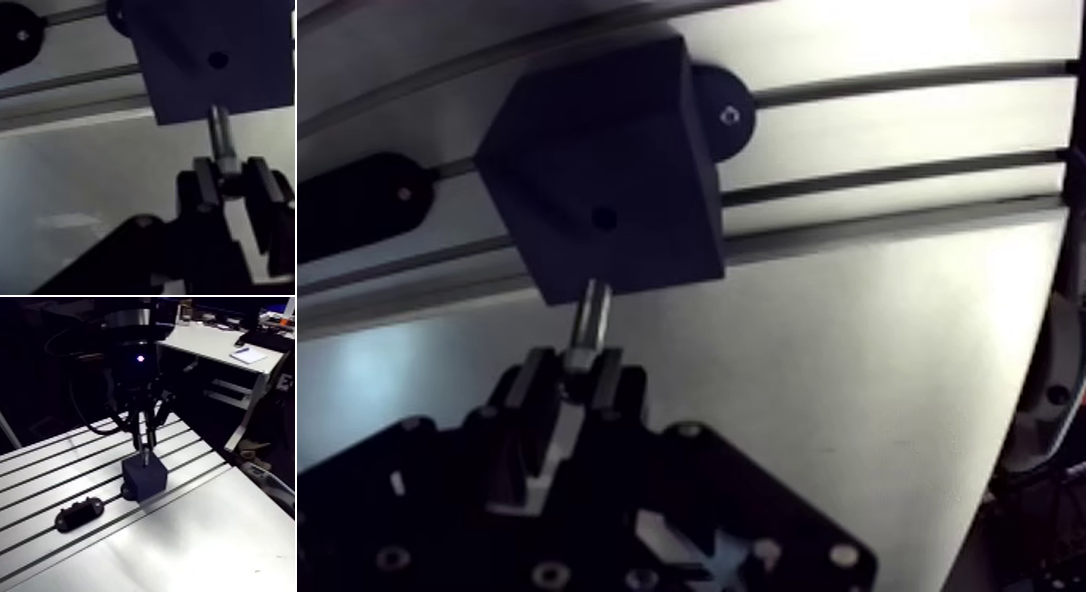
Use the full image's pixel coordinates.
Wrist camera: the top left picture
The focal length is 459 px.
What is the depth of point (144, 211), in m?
0.411
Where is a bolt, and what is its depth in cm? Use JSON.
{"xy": [221, 135], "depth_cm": 19.0}
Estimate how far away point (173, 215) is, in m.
0.417
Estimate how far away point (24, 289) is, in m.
0.543
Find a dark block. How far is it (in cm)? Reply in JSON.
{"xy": [212, 33], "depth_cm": 20.4}
